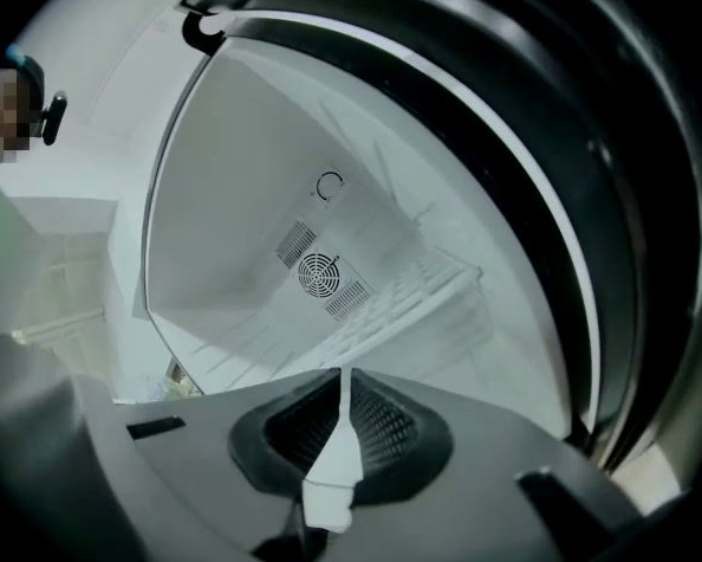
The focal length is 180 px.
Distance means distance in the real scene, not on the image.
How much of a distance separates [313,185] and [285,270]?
0.520ft

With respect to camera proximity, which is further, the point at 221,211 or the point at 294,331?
the point at 294,331

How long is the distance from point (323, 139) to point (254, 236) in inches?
7.47

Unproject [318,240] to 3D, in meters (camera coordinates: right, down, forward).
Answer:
(-0.053, -0.066, 0.285)

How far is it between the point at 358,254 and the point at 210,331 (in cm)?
28.4

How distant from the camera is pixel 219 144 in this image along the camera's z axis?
0.386ft

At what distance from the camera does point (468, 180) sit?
51 millimetres

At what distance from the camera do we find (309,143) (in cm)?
19.3

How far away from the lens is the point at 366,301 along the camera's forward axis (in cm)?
29.6

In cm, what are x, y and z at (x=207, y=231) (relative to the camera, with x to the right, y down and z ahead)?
(-18.8, -6.7, 19.1)

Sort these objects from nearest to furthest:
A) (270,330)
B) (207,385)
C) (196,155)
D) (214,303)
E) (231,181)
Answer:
(196,155), (231,181), (207,385), (214,303), (270,330)

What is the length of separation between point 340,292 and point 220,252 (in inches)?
8.28

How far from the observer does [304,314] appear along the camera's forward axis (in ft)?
1.113

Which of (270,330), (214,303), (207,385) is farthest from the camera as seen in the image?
(270,330)

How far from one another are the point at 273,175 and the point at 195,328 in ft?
0.890

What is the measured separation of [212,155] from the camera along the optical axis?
4.76 inches

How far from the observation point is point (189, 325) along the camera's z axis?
8.97 inches

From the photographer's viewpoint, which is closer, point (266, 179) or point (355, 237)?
point (266, 179)

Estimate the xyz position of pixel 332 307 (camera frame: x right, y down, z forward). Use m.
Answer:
(-0.033, 0.047, 0.317)

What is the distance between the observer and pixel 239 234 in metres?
0.249

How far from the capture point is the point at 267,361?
0.980ft

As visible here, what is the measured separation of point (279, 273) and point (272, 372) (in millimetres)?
186

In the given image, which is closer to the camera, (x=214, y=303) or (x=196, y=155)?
(x=196, y=155)
